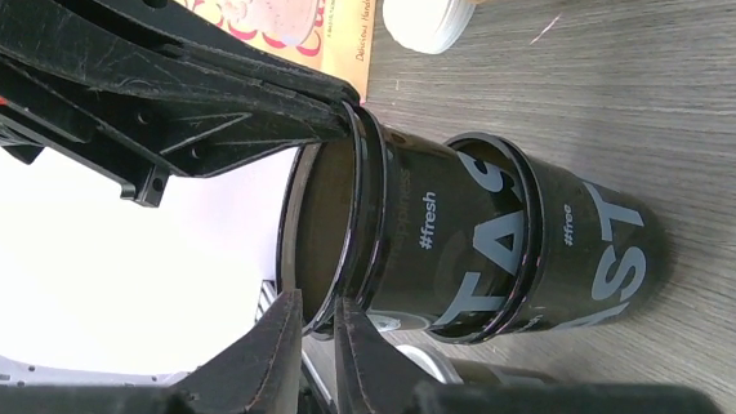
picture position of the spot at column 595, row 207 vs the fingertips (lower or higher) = Higher
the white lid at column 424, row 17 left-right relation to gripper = Right
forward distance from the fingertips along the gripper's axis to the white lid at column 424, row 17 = 12.2 inches
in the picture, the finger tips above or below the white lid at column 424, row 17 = Below
